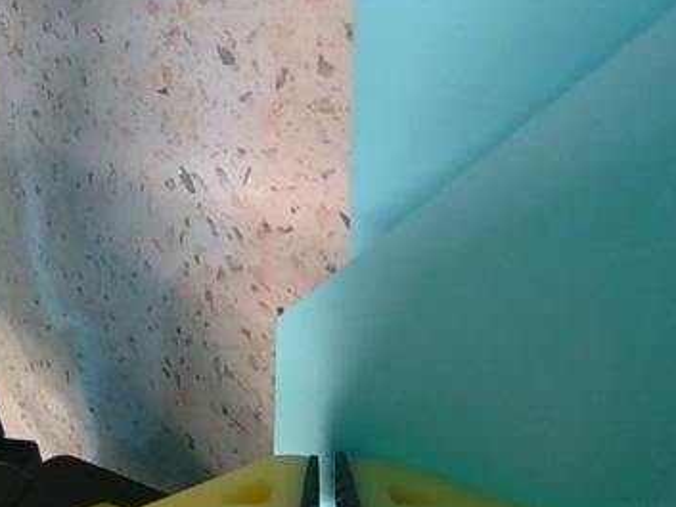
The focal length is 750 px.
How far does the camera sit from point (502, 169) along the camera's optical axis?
81mm

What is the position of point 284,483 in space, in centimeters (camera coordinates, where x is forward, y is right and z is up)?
(8.0, -0.6, -2.4)

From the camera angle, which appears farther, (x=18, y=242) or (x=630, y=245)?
(x=18, y=242)

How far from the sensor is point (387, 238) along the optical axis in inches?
3.63

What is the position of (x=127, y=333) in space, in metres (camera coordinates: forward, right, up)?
(0.167, -0.047, -0.018)

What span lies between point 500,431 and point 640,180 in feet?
0.104

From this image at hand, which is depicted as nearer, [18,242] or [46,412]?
[18,242]

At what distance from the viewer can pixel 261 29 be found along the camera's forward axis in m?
0.105

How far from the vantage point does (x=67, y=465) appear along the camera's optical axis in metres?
0.150

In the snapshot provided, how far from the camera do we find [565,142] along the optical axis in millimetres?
76

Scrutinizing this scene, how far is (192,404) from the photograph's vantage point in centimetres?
15.5

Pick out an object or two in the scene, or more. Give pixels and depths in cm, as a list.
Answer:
- paper (602, 226): 7.6 cm

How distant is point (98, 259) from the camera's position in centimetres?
16.7

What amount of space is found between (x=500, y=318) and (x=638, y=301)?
0.015 metres

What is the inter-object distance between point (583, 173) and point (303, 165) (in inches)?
1.74

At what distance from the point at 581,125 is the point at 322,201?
4.3 cm

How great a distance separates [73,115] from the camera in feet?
0.507

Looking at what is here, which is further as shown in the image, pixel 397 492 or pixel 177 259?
pixel 177 259
